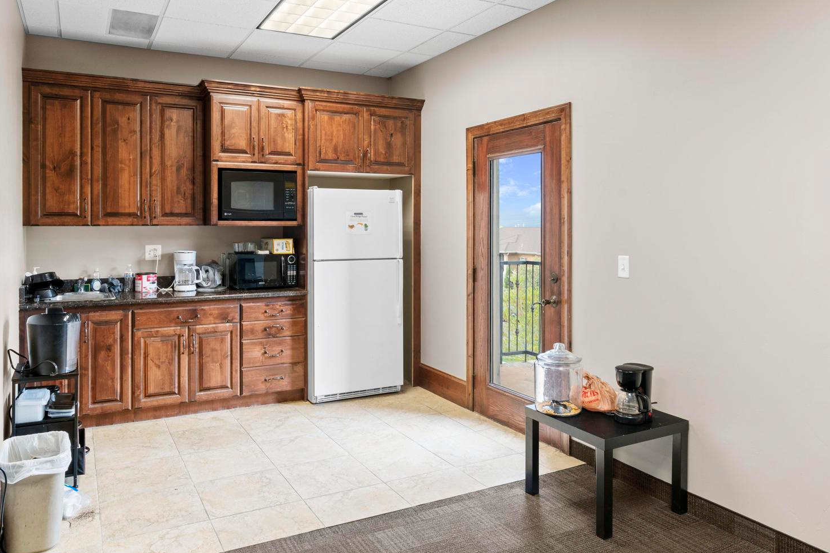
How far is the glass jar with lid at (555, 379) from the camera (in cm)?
332.2
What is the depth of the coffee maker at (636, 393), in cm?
302.5
